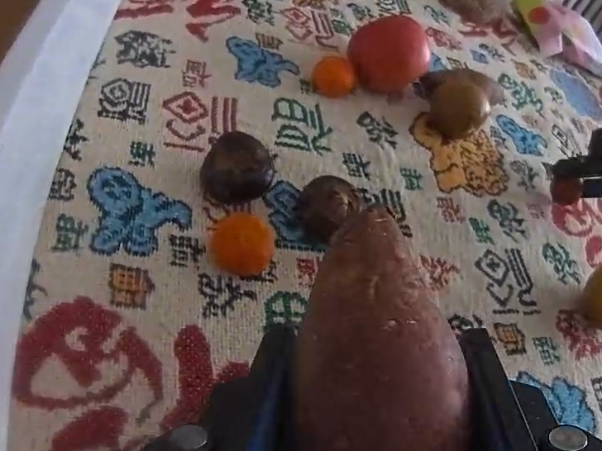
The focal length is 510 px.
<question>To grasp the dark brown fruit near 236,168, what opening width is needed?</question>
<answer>4.1 centimetres</answer>
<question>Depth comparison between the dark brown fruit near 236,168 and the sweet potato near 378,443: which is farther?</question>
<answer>The dark brown fruit</answer>
